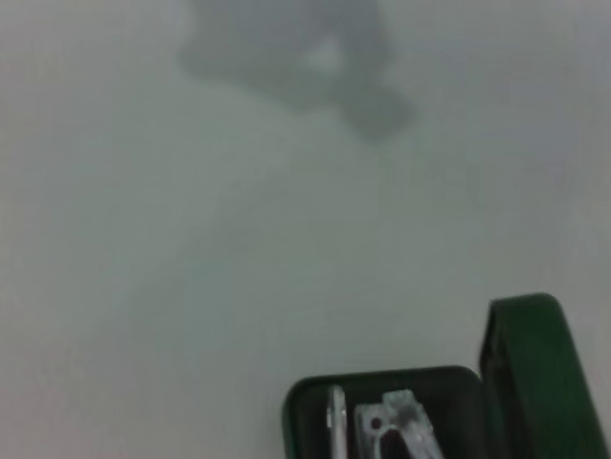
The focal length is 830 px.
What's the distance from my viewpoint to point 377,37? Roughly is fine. 34cm
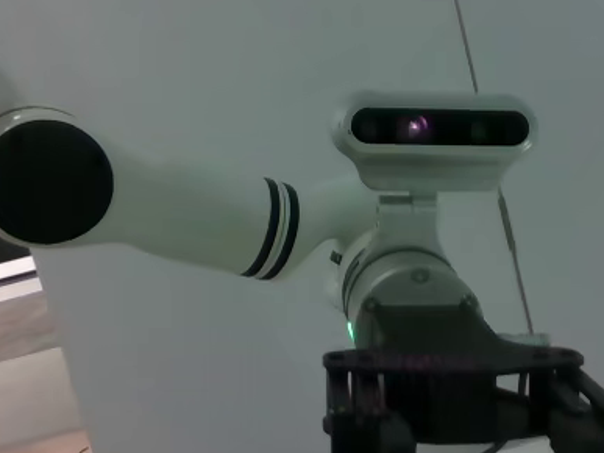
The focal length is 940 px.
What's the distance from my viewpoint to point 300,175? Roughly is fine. 74cm
